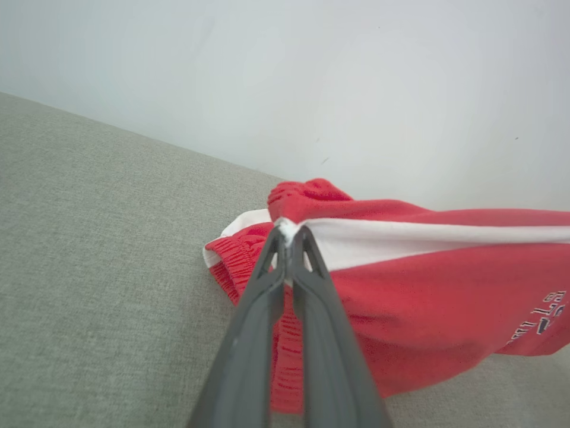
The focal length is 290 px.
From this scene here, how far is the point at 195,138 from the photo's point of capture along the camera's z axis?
53.0 cm

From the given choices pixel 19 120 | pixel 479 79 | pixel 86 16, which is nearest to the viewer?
pixel 19 120

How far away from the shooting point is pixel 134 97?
1.577 feet

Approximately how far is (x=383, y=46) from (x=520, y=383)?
19.97 inches

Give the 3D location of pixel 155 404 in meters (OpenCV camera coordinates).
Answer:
(-0.065, 0.095, 0.137)

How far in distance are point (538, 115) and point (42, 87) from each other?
36.60 inches

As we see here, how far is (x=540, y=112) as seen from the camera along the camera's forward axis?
59.6cm

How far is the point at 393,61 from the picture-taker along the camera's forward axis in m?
0.508

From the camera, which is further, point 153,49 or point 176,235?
point 153,49

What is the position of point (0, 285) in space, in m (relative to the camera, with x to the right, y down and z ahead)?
(-0.155, 0.038, 0.149)

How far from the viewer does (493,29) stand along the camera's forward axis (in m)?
0.500

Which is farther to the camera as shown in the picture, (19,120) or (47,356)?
(19,120)

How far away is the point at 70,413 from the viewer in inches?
4.80

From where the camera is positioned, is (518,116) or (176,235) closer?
(176,235)

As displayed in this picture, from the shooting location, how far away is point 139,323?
0.538 ft

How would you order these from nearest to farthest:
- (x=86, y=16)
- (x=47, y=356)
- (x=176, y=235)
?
(x=47, y=356), (x=176, y=235), (x=86, y=16)

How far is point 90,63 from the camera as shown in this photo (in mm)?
447

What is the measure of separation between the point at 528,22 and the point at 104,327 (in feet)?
2.461

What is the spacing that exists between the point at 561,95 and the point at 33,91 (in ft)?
3.225

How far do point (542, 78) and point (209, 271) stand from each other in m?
0.730

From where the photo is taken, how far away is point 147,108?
49.2 cm

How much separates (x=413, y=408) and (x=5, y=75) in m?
0.678

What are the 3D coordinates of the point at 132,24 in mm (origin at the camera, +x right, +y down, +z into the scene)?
(-226, -281, 429)
